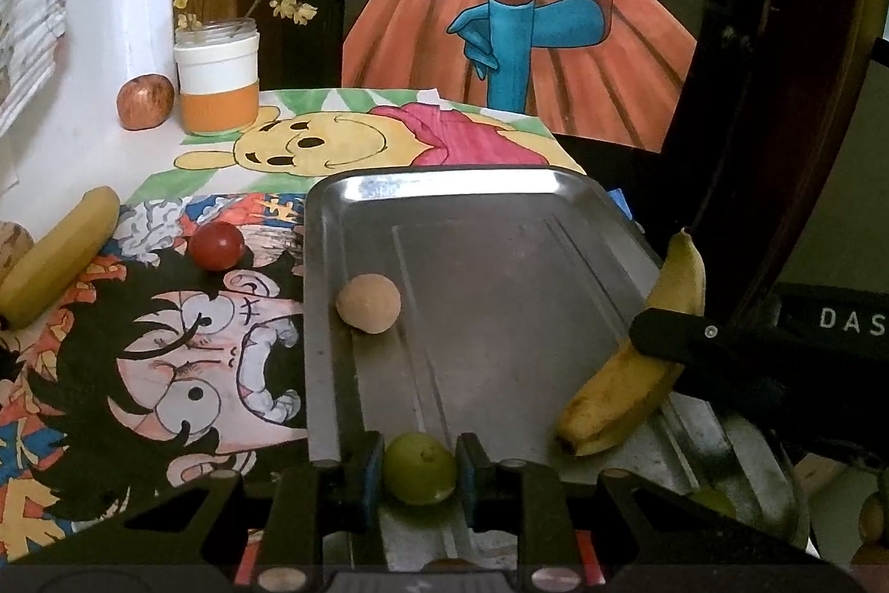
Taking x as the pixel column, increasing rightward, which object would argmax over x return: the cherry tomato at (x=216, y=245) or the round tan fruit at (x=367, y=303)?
the round tan fruit

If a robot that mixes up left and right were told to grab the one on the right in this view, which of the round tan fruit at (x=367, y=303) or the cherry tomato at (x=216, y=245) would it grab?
the cherry tomato

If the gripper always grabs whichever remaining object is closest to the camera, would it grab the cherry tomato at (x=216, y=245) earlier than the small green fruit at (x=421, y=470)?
no

